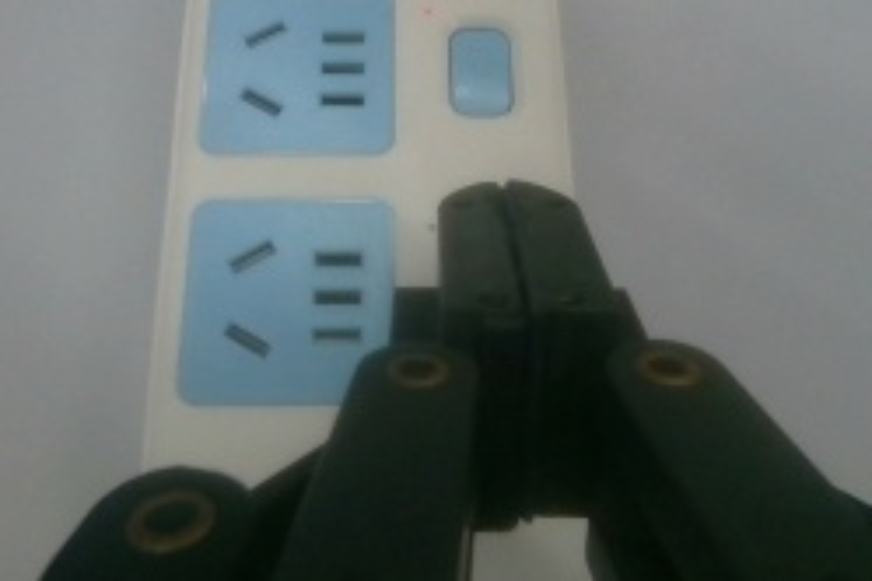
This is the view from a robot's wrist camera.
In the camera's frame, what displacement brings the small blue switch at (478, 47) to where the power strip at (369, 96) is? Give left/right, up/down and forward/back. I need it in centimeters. 2.0 centimetres left; 1.0 centimetres down; 0.5 centimetres back
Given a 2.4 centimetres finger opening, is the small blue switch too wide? nope
